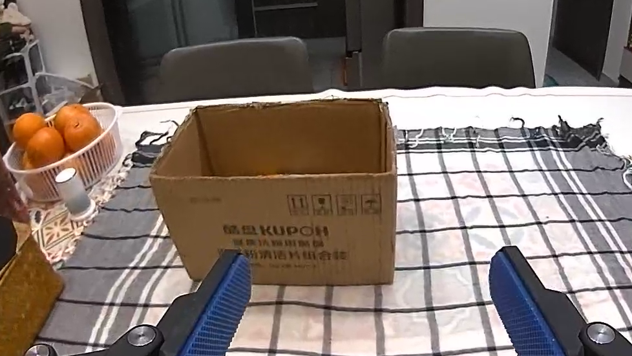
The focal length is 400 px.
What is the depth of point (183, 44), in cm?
168.3
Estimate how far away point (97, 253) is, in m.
0.431
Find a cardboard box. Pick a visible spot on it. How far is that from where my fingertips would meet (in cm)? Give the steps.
Where the fingertips would meet: pixel (371, 258), depth ≈ 12.9 cm
Cardboard box: pixel (292, 186), depth ≈ 32.9 cm
Ahead = object depth - fingertip depth = 32.9 - 12.9 = 20.0 cm
Right of the fingertips ≈ -6.5 cm
Down from the fingertips ≈ -0.5 cm
Distance = √(ahead² + right² + down²) = √(20.0² + (-6.5)² + (-0.5)²) = 21.0 cm
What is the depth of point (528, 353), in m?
0.084
